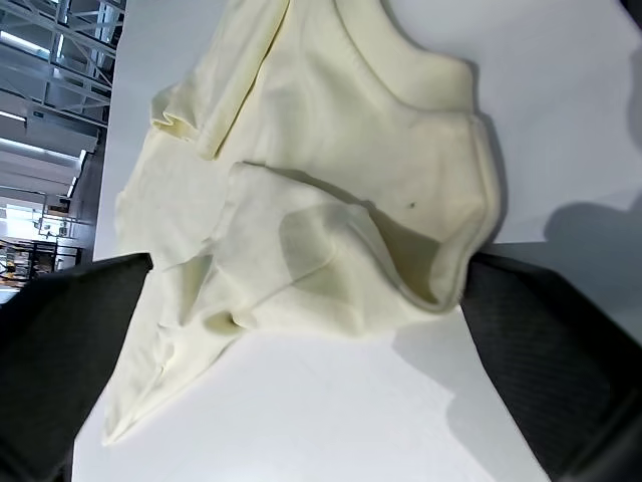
The estimated depth of point (146, 420) from the camera is 261 millimetres.
Point (348, 313) and point (146, 420) are 262 millimetres apart.
From where the picture was taken, point (307, 427) is about 135 millimetres away.
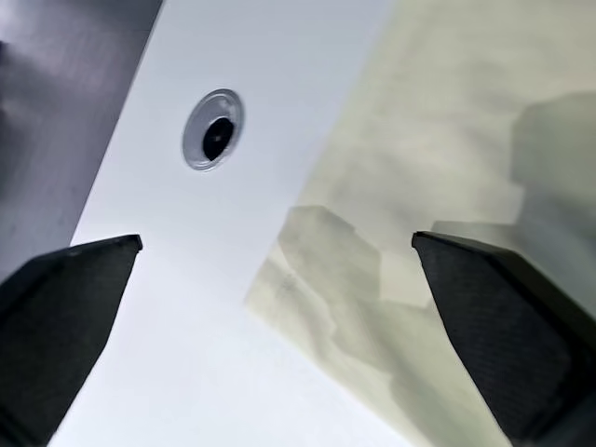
The estimated depth of point (541, 52) from the camera is 113 millimetres.
Point (228, 345) and point (503, 319) are 162 millimetres apart.
From where the picture was taken, point (511, 145) is about 114 millimetres away.
